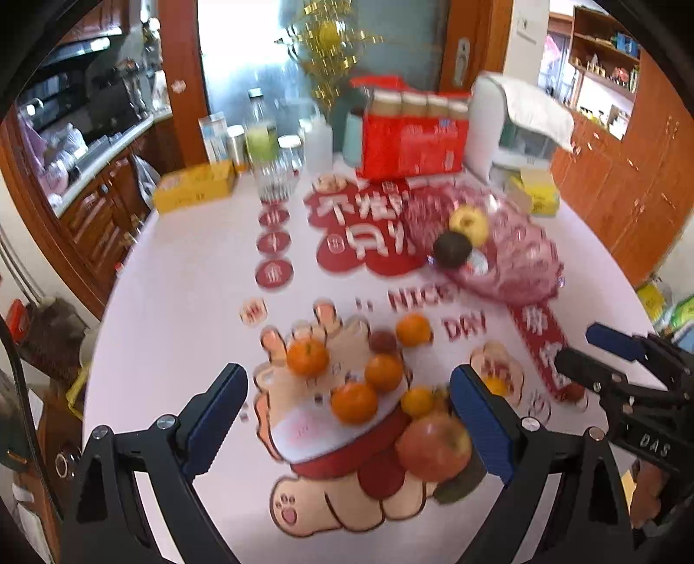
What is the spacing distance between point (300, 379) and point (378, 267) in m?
0.194

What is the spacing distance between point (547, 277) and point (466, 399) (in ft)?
1.137

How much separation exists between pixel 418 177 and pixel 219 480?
2.177 ft

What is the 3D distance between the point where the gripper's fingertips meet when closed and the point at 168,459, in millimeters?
94

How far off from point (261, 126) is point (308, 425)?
1.825 feet

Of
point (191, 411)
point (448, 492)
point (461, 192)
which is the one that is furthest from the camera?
point (461, 192)

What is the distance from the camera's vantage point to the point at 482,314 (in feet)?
1.115

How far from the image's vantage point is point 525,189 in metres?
0.497

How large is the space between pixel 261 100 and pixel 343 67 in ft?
0.728

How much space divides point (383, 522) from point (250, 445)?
15.6 cm

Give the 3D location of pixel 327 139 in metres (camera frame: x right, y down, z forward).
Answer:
(-0.039, -0.336, 0.510)

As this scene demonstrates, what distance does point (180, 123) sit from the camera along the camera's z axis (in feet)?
1.511

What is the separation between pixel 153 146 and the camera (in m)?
1.358

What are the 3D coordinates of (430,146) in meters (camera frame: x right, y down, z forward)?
(0.188, -0.325, 0.502)

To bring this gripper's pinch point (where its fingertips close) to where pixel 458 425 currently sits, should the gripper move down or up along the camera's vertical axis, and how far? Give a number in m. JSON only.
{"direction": "down", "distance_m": 0.084}

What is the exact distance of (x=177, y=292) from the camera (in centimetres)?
34.6

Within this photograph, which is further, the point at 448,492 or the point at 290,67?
the point at 290,67

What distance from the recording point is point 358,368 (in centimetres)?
29.0

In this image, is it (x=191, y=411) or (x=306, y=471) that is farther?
(x=306, y=471)

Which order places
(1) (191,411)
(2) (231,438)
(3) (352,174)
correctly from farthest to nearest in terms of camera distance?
(3) (352,174), (2) (231,438), (1) (191,411)

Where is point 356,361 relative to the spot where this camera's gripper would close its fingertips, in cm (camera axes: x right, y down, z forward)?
(1.3, 4.1, 16.5)

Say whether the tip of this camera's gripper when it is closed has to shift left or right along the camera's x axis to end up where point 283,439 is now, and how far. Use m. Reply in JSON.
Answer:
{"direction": "left", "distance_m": 0.063}

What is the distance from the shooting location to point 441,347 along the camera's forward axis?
1.012 feet

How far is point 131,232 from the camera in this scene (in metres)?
1.179

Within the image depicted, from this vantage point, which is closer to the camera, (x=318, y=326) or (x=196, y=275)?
(x=318, y=326)

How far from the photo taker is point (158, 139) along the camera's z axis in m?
1.379

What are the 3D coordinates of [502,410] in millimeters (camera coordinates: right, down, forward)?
(54, 40, 75)
